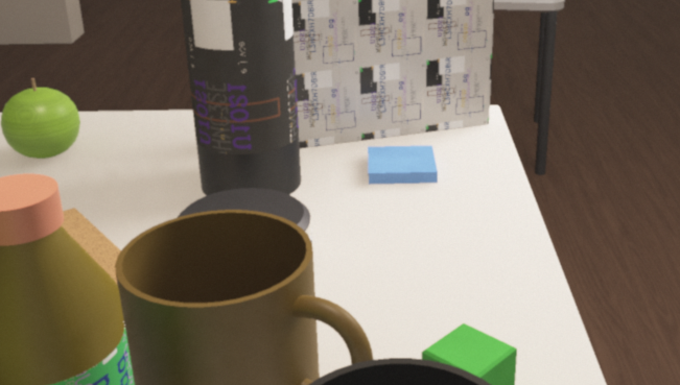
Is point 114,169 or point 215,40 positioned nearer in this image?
point 215,40

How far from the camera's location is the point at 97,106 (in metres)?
2.829

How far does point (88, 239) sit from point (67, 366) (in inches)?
9.04

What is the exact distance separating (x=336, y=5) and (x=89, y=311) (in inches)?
16.82

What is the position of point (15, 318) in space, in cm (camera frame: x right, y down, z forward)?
(-11.0, 4.3, 30.0)

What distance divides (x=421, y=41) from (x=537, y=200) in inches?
57.78

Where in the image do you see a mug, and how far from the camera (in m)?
[227, 340], 0.373 m

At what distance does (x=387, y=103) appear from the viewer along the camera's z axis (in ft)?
2.398

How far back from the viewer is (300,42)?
69.0 cm

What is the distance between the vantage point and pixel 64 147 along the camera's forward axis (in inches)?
28.15

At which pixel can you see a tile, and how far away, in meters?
[401,165], 0.668 meters

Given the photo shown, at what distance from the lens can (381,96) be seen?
0.727m

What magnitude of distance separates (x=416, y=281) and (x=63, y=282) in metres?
0.268

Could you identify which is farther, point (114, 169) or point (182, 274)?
point (114, 169)

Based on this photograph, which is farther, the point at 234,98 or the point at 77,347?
the point at 234,98

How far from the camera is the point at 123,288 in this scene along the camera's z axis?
0.383 meters

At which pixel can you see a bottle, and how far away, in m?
(41, 316), 0.301 m

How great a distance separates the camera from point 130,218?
62.2 cm

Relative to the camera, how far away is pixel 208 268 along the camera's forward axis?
1.494 ft

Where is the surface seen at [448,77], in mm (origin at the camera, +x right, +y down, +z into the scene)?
(92, -98, 736)
